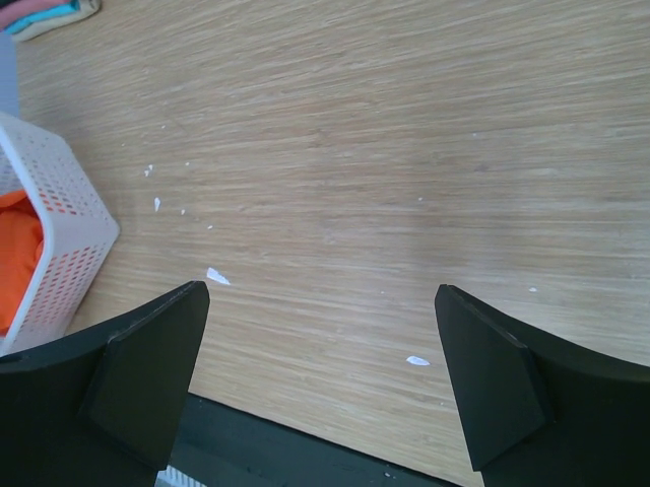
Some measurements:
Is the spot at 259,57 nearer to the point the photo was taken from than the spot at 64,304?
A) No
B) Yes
B

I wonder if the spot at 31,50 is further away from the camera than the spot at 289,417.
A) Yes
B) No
A

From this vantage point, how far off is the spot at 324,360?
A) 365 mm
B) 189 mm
A

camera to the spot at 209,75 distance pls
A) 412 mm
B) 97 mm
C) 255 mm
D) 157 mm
A

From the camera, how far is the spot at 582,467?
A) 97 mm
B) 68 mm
B

